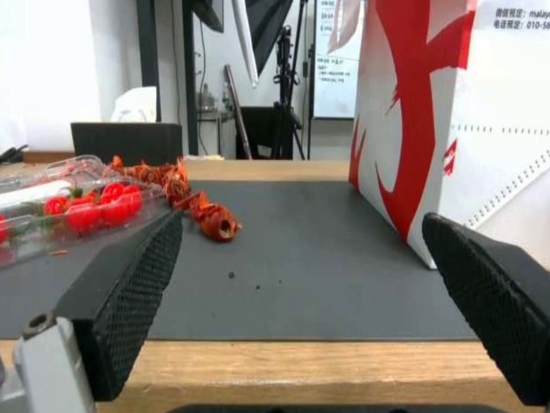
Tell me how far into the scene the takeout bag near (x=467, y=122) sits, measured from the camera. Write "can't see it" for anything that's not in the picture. 23.3 centimeters.
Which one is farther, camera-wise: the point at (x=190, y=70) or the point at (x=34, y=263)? The point at (x=190, y=70).
